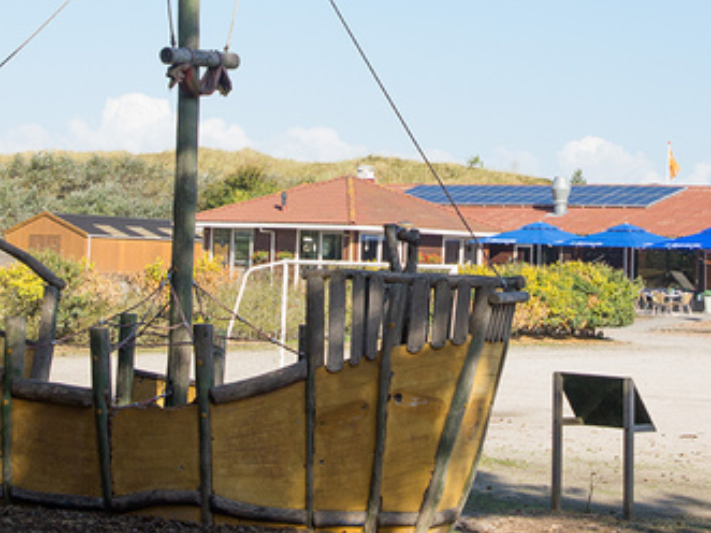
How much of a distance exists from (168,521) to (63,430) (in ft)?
2.87

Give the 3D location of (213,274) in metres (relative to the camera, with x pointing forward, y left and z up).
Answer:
(25.65, 2.91, -0.15)

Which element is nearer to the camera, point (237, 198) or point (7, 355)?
point (7, 355)

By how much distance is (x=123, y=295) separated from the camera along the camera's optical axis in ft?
74.5

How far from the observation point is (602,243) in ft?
116

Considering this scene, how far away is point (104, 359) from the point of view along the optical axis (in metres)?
7.41

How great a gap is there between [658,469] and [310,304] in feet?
16.0

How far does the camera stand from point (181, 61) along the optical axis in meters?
7.72

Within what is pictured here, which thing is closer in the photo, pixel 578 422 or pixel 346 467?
pixel 346 467

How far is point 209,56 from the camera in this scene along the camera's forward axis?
780 cm

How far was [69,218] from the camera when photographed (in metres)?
42.7

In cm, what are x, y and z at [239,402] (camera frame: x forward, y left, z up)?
(721, 67, -79)

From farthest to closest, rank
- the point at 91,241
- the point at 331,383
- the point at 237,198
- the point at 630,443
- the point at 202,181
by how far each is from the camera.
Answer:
the point at 202,181, the point at 237,198, the point at 91,241, the point at 630,443, the point at 331,383

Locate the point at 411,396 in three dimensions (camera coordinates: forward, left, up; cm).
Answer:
(713, -33, -75)

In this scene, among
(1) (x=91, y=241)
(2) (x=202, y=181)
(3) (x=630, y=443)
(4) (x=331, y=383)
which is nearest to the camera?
(4) (x=331, y=383)

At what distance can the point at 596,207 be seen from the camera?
152 ft

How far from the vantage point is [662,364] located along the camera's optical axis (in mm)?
20333

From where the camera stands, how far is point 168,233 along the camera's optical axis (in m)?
45.5

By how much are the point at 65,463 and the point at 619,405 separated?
3.92 metres

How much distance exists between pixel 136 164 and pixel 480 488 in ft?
235

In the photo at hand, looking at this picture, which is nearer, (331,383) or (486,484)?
(331,383)

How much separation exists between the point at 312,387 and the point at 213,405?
0.61 metres

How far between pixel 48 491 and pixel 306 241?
31.1 m
